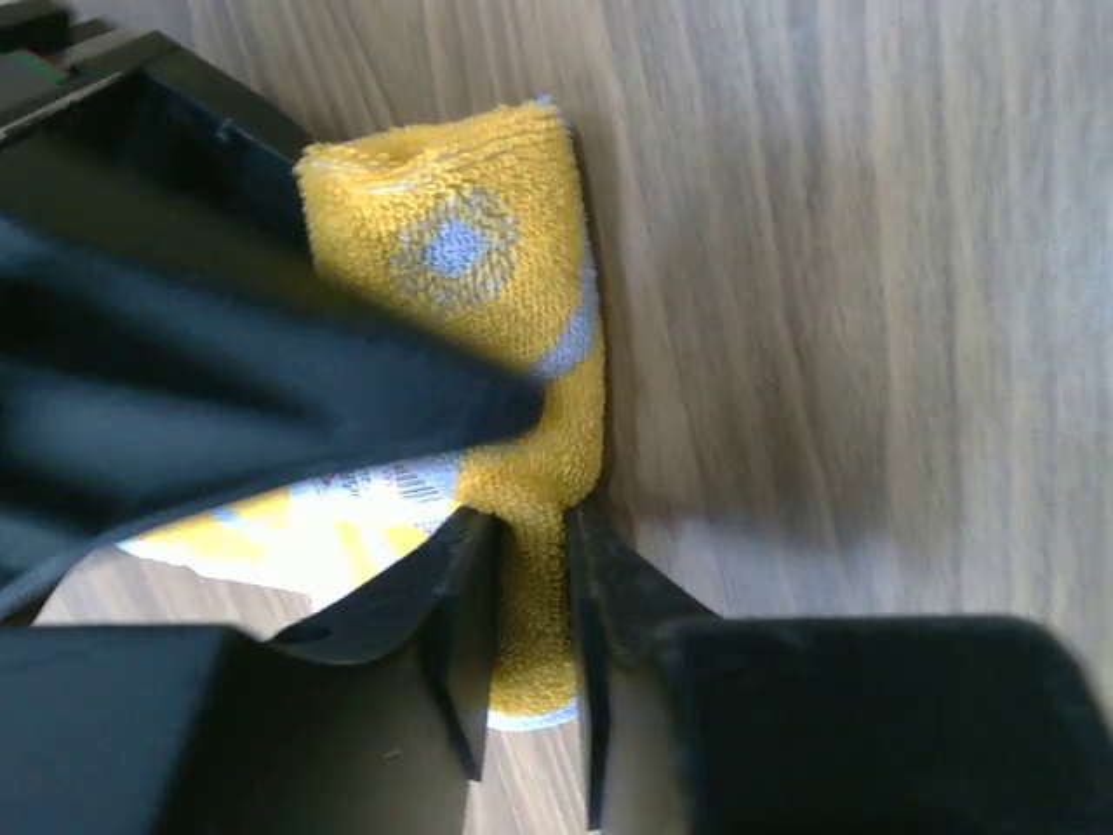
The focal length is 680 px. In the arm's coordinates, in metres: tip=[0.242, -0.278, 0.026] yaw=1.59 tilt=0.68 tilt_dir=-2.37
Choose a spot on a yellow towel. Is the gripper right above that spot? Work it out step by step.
Yellow towel: pixel (454, 221)
Going straight down, the gripper lands at: (534, 501)
Gap right in the image ≈ -0.004 m
Gap up in the image ≈ 0.060 m
Image right, in the arm's axes = (cos(yaw), sin(yaw)) = (cos(1.59), sin(1.59)) = (-0.019, 1.000)
Image up, in the arm's axes = (-sin(yaw), cos(yaw)) = (-1.000, -0.019)
Move = gap right × image right + gap up × image up = -0.004 × (-0.019, 1.000) + 0.060 × (-1.000, -0.019) = (-0.060, -0.005) m
New position = tip + move = (0.242, -0.278) + (-0.060, -0.005) = (0.182, -0.283) m
Length of the move = √((-0.060)² + (-0.005)²) = 0.060 m
Lined up (within 0.02 m)? 0.060 ≥ 0.02, so no
